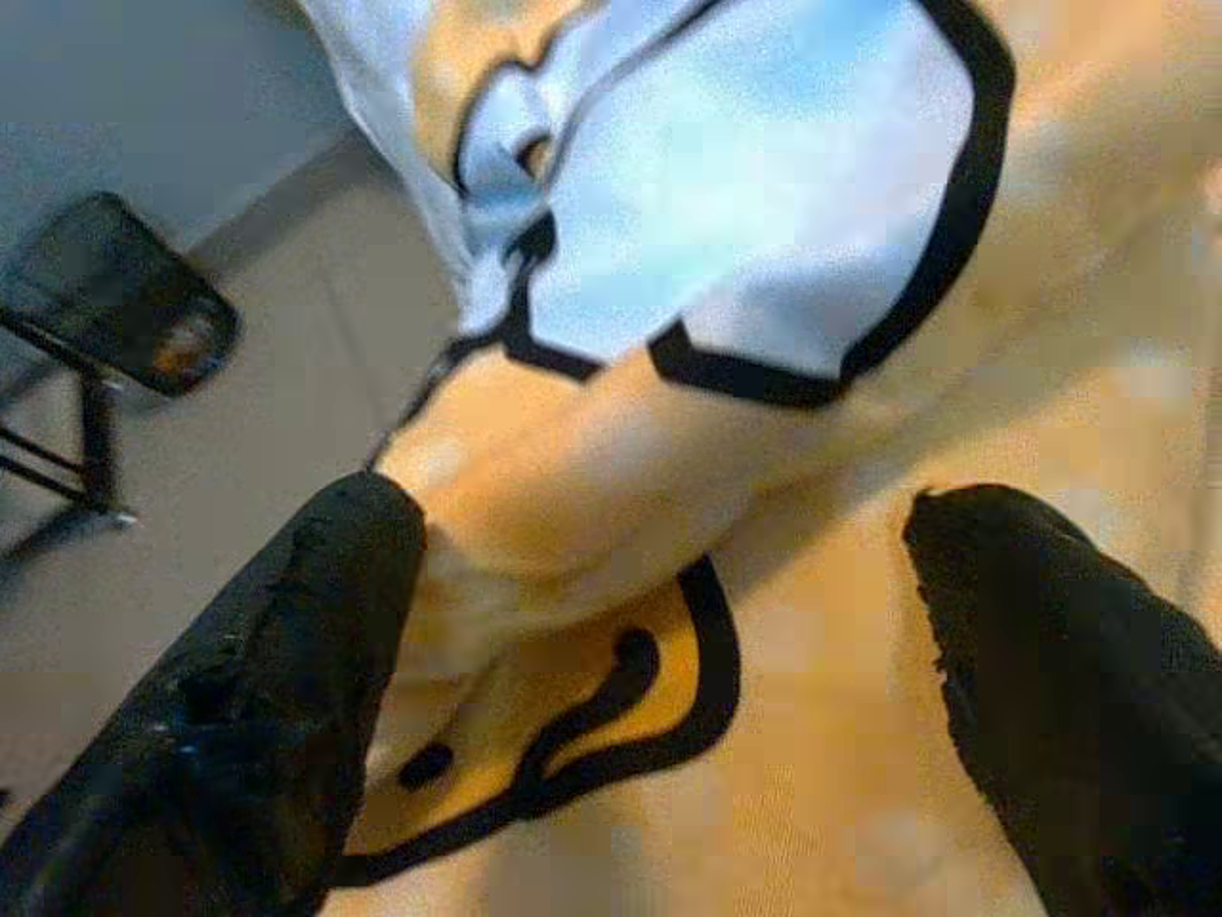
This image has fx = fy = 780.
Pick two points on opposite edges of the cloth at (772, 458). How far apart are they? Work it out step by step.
Physical size ≈ 12.5 cm
Endpoints: (394, 458), (1203, 458)
Size in pixels = 1203 − 394 = 809 px
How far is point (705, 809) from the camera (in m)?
0.115
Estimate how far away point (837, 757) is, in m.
0.110
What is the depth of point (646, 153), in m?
0.123
